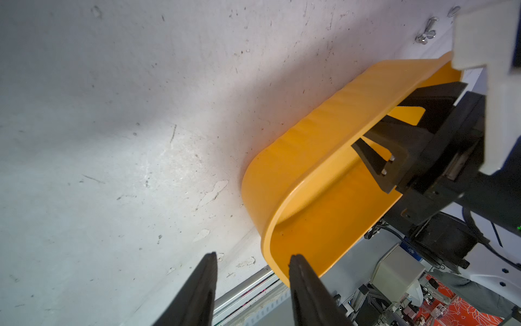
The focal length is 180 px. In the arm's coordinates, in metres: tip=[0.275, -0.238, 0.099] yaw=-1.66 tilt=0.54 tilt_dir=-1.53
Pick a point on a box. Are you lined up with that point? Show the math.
Box: at (296, 157)
Spot straight below the gripper: (207, 187)
Offset right in the image ≈ 0.056 m
Offset up in the image ≈ 0.032 m
Image right, in the arm's axes = (cos(yaw), sin(yaw)) = (cos(-1.66), sin(-1.66)) = (-0.089, -0.996)
Image up, in the arm's axes = (-sin(yaw), cos(yaw)) = (0.996, -0.089)
Move = offset right × image right + offset up × image up = 0.056 × (-0.089, -0.996) + 0.032 × (0.996, -0.089) = (0.027, -0.059) m
New position = tip + move = (0.275, -0.238) + (0.027, -0.059) = (0.302, -0.297) m
Distance to move = √(0.027² + (-0.059)²) = 0.065 m
Lined up (within 0.02 m)? 0.065 ≥ 0.02, so no
